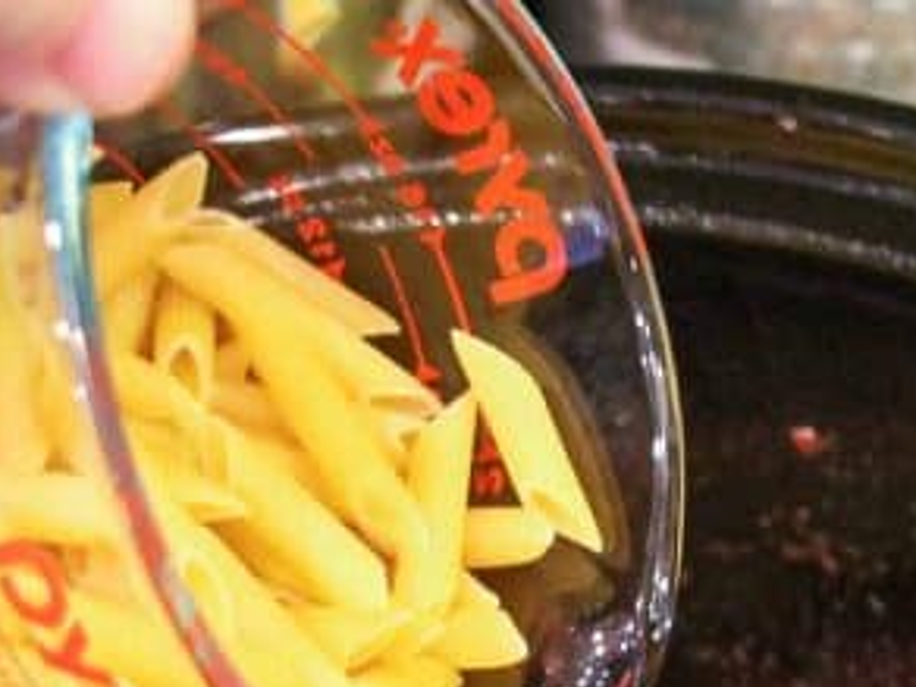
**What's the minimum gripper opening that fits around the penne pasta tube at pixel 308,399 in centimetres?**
0.8 cm.

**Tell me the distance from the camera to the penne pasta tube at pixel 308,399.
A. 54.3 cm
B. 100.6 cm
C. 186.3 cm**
A

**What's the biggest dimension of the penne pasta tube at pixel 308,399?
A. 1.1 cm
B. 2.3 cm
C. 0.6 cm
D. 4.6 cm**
D

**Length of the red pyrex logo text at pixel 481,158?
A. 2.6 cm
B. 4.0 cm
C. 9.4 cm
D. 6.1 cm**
B

